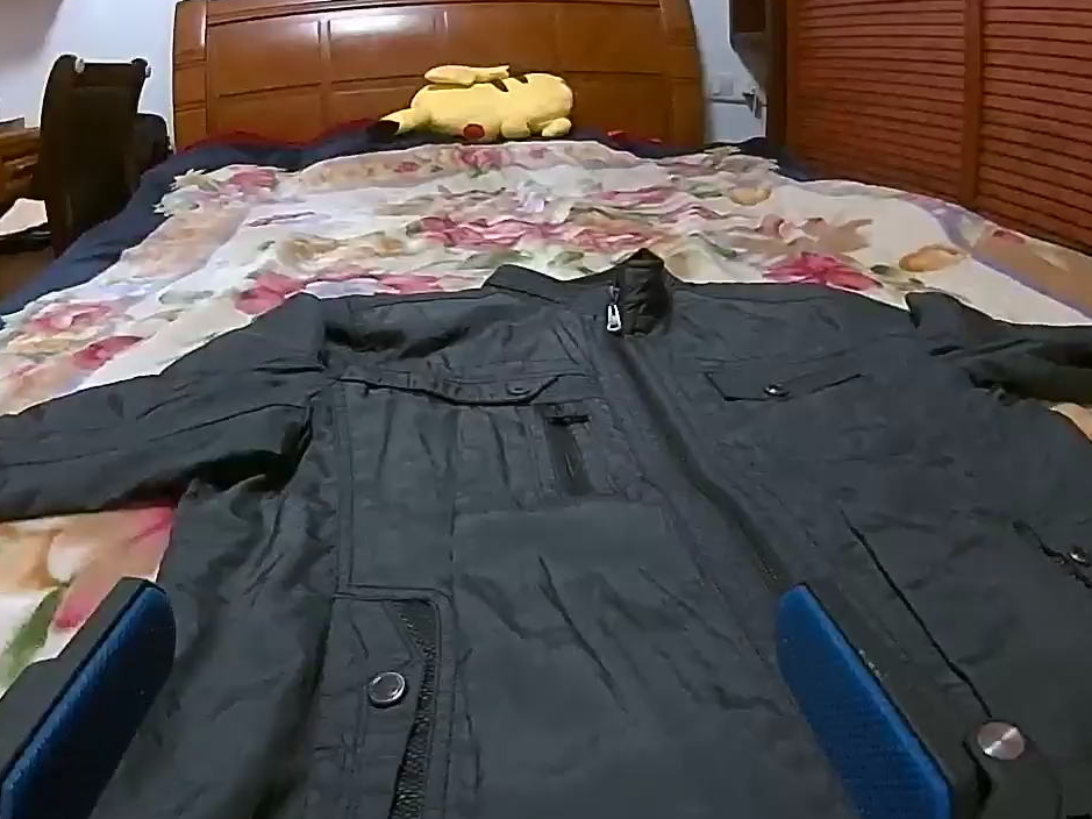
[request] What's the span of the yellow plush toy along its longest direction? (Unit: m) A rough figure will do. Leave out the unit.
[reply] 0.4
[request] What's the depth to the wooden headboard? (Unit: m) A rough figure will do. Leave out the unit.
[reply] 1.6
